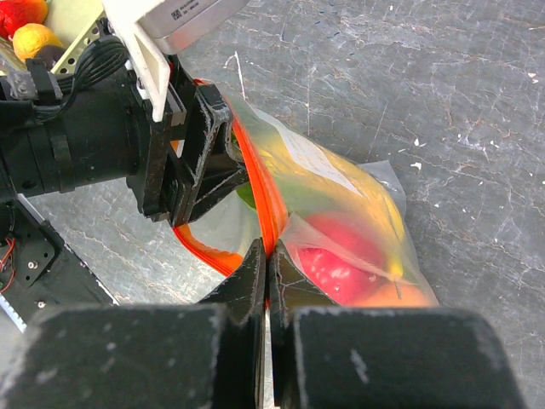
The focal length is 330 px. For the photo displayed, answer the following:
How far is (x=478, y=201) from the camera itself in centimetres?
33.3

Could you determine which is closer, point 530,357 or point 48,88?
point 48,88

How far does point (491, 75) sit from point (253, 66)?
0.26m

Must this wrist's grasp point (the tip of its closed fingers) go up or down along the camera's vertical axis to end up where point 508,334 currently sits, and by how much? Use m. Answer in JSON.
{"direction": "down", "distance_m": 0.107}

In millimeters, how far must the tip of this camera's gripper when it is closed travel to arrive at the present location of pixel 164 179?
86

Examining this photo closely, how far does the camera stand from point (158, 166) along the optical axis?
0.17m

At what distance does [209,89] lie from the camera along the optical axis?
0.509 feet

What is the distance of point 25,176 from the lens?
0.15 meters

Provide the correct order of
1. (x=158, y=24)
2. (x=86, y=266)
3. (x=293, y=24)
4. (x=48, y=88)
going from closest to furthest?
(x=158, y=24) < (x=48, y=88) < (x=293, y=24) < (x=86, y=266)

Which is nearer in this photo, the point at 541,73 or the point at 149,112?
the point at 149,112

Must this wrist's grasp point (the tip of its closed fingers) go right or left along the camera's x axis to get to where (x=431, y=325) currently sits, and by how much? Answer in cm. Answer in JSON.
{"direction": "right", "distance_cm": 1.8}

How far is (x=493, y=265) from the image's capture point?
0.33 metres

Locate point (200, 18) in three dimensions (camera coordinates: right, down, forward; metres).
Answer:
(-0.029, -0.076, 0.135)

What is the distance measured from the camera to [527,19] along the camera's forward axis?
34.0 centimetres

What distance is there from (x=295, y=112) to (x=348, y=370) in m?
0.38

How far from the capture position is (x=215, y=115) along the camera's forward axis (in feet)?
0.49

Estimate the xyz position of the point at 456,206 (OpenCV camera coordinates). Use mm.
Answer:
(188, 1, 337)

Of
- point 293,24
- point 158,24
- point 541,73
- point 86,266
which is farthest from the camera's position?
point 86,266

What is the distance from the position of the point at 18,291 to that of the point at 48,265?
0.06 metres

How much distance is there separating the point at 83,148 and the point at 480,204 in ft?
1.14

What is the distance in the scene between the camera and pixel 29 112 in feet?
0.47

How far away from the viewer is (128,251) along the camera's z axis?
41.5cm

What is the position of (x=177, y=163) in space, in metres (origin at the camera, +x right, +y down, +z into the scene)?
(-0.053, -0.024, 0.187)

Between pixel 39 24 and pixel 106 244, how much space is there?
13.18 inches

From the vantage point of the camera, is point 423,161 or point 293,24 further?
point 293,24

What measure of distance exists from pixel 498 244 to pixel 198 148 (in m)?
0.31

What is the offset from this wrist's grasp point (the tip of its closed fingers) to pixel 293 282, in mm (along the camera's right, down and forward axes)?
(8, 5, -54)
